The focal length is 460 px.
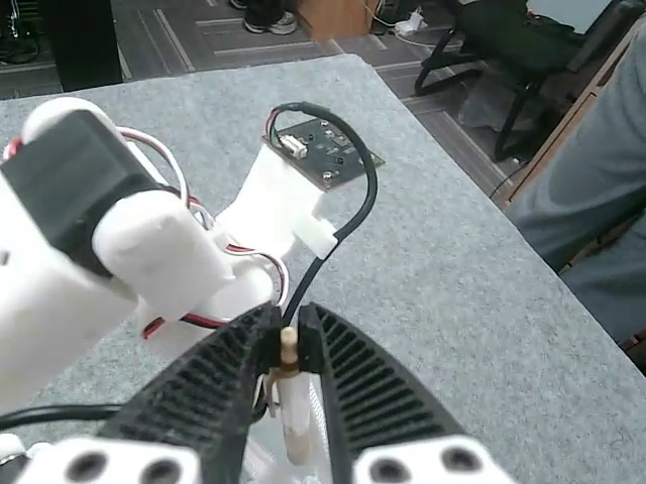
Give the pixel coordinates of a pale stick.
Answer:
(290, 402)

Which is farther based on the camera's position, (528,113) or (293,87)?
(528,113)

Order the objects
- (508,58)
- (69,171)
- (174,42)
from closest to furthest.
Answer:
(69,171)
(508,58)
(174,42)

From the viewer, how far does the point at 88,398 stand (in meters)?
0.358

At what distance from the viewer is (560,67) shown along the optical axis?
4.774ft

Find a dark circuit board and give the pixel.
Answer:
(325, 152)

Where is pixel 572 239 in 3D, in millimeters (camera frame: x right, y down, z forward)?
(481, 5, 868)

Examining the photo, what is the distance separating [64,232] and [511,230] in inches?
20.29

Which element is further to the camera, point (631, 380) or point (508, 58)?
point (508, 58)

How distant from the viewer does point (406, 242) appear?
504mm

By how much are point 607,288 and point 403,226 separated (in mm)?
536

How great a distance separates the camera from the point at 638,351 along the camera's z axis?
119.1 centimetres

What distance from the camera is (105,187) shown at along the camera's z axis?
12.0cm

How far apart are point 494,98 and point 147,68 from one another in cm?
131.5

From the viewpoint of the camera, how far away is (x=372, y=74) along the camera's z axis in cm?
67.5

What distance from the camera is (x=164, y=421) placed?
0.273ft

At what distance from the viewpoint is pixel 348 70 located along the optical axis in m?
0.672

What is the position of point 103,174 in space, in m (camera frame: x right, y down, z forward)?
(-0.057, -0.016, 0.122)

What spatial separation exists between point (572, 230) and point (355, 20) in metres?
1.501
